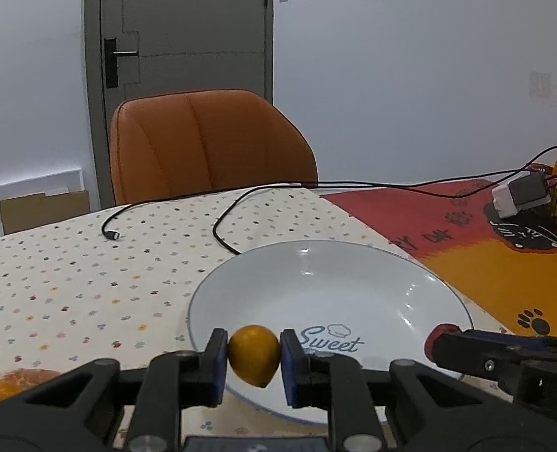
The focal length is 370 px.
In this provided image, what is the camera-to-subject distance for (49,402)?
69 mm

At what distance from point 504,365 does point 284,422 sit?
5.48 inches

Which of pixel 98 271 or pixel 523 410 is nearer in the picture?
pixel 523 410

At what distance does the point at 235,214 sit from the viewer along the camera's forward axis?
0.500m

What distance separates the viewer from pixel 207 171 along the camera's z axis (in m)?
0.743

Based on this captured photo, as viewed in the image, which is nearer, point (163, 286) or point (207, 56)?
point (163, 286)

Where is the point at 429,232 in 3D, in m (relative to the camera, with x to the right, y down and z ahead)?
(0.211, 0.007, 0.483)

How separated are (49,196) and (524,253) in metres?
1.707

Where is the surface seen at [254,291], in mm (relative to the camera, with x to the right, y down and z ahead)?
(-20, 55, 303)

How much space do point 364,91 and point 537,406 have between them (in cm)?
124.3

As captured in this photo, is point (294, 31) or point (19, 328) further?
point (294, 31)

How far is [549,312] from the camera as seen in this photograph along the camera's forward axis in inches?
12.25

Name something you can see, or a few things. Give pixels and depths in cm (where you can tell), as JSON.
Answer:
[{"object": "small yellow-orange fruit", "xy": [254, 354], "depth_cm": 13.0}, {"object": "red-and-orange paw-print mat", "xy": [507, 277], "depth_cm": 37.8}, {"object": "orange fruit", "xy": [7, 387]}, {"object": "black cable", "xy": [221, 190]}]

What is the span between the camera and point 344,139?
1367 millimetres

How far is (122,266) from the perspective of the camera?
1.212ft

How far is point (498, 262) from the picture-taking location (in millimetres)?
413

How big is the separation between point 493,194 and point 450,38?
527mm

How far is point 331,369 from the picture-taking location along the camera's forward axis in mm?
96
